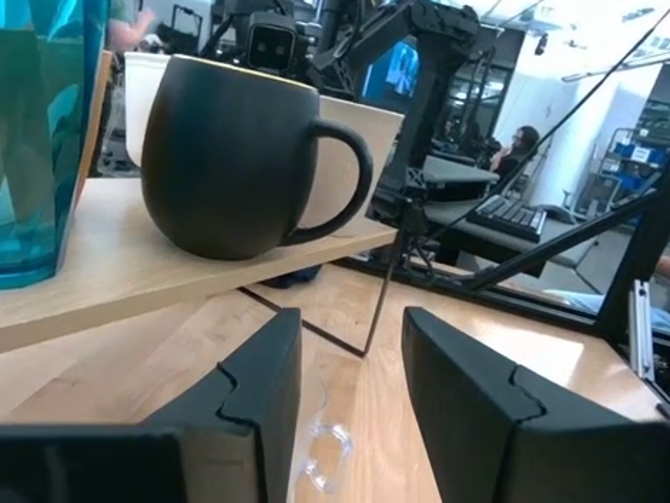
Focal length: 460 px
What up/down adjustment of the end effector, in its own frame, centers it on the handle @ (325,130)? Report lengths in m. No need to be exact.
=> Go 0.03 m up.
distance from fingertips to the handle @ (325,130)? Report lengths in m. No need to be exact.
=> approx 0.17 m
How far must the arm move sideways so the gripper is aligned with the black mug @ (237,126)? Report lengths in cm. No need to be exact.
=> From here, 5 cm left.
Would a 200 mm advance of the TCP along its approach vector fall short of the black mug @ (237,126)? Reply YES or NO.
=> NO
